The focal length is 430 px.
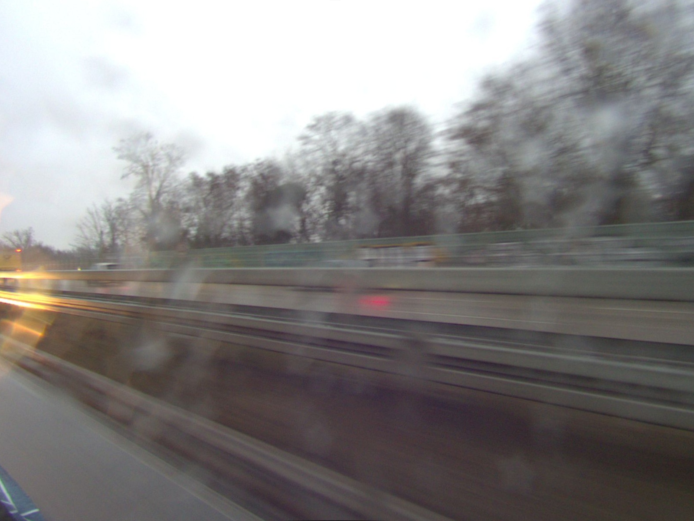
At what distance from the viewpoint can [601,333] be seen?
9.73ft

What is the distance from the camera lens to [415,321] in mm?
9538

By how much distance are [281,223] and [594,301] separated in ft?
101

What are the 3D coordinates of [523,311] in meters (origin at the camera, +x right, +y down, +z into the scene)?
(1.24, 0.35, 3.07)

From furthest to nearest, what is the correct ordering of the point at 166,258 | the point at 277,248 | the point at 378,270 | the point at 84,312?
the point at 166,258, the point at 277,248, the point at 84,312, the point at 378,270

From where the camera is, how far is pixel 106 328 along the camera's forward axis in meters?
9.29

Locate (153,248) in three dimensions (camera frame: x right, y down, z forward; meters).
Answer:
(-21.26, -1.22, 47.18)

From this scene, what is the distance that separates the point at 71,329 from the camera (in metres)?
9.43

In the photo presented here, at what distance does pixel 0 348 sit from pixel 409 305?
27.9 feet

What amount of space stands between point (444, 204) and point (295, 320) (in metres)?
18.2

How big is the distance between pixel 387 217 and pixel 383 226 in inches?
57.2

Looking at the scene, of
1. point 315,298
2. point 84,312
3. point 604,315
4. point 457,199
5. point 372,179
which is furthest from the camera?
point 372,179

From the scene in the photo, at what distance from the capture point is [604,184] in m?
19.4

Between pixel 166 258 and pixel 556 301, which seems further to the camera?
pixel 166 258

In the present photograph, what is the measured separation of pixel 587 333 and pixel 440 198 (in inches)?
837

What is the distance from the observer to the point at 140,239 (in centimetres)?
4787

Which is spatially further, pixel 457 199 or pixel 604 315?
pixel 457 199

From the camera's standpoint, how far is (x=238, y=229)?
35.6 m

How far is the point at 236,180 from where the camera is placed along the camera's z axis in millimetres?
42931

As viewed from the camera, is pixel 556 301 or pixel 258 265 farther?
pixel 258 265

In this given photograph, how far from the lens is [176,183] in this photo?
149ft

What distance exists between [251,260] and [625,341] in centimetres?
2887

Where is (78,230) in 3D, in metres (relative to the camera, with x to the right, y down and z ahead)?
(-34.80, -3.78, 55.38)
